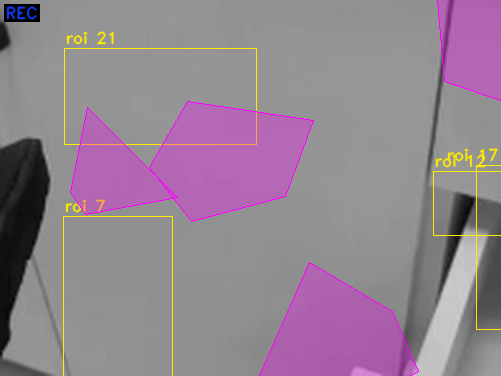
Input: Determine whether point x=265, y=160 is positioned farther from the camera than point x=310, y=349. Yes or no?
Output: no
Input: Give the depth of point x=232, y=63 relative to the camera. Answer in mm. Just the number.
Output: 592
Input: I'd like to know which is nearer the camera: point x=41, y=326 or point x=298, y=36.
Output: point x=298, y=36
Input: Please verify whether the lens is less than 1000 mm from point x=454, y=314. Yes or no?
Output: yes
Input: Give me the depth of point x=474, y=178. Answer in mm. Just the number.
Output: 565
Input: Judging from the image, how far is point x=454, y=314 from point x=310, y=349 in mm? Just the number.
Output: 228
